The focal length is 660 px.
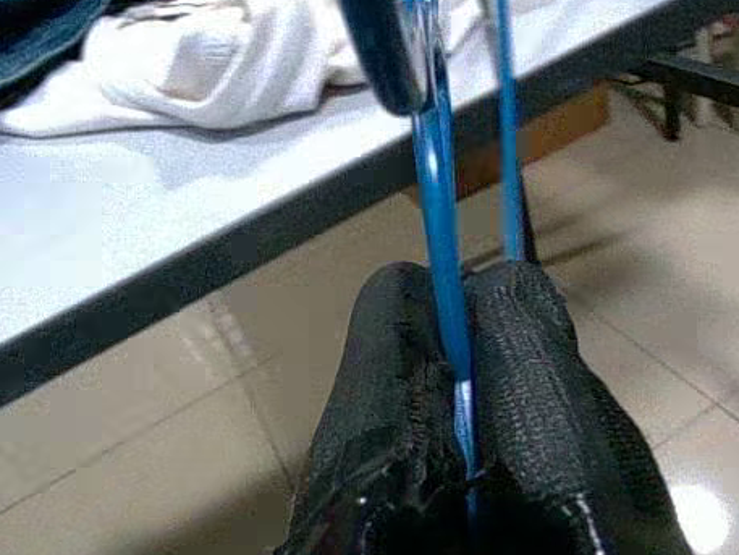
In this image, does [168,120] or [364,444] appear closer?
[364,444]

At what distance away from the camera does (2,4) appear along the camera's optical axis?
0.292 m

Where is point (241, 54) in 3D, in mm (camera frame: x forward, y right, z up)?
(199, -39, 68)

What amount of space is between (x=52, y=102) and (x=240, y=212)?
13.5cm

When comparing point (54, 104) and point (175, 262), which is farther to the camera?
point (54, 104)

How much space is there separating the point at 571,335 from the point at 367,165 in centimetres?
11.7

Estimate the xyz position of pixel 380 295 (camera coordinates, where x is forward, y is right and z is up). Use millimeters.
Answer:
(84, 2, -2)

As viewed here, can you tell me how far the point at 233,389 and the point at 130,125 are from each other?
3.374 ft

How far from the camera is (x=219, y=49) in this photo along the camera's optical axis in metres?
0.204

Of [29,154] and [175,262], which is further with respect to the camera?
[29,154]

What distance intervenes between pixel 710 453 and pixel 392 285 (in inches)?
35.77

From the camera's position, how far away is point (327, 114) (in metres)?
0.202

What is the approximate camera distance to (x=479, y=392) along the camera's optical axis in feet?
0.225

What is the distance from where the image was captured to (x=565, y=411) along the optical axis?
61mm

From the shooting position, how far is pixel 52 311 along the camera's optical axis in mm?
170

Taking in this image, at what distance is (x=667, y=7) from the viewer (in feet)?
0.655

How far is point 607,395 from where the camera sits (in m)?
0.066
